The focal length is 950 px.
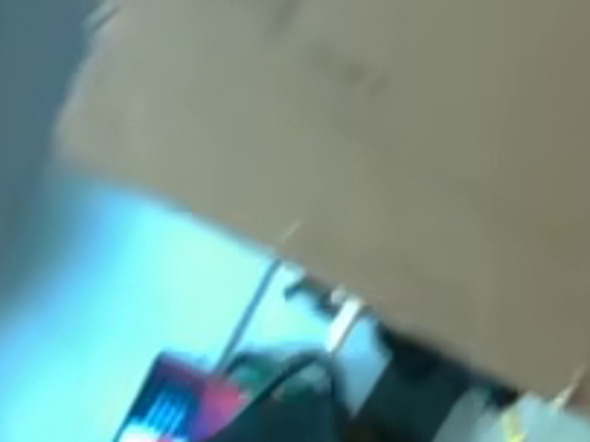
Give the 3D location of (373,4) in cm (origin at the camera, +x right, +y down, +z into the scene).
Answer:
(7.3, -18.9, 85.4)

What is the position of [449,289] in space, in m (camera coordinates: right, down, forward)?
(0.154, 0.068, 0.928)

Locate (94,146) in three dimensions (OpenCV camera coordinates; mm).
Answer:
(-170, -63, 909)

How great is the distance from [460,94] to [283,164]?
0.576 feet

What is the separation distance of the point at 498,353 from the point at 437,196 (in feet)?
0.586

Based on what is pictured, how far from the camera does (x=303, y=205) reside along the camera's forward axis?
913 mm

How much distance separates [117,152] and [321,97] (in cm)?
18.8

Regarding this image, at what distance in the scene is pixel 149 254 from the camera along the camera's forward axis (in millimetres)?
4226

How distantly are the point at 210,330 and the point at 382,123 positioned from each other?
347.7 cm

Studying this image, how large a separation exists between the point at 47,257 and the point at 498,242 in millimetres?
3600

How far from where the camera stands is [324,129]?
0.889 m

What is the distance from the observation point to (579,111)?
869 millimetres

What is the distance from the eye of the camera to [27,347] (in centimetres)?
443.5

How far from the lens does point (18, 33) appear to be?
4.032 meters

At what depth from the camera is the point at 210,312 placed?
4.266 m

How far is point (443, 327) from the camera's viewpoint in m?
0.940

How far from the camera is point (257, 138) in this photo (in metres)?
0.896
